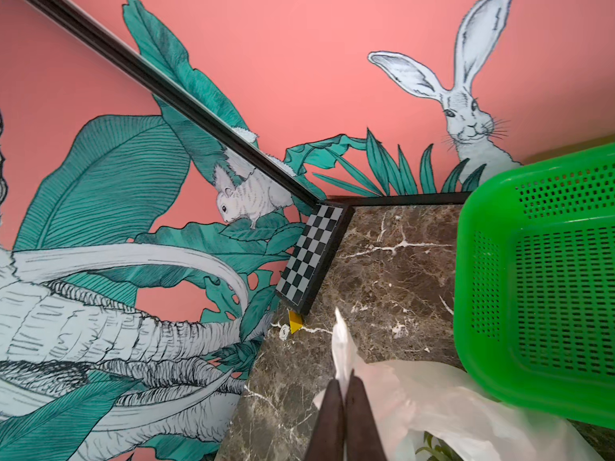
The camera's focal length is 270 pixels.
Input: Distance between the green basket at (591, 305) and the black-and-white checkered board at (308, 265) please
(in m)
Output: 0.534 m
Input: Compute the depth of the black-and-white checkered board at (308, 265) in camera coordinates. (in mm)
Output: 694 mm
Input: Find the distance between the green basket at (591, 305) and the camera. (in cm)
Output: 32.6 cm
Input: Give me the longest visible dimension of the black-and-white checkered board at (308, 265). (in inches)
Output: 10.4 in
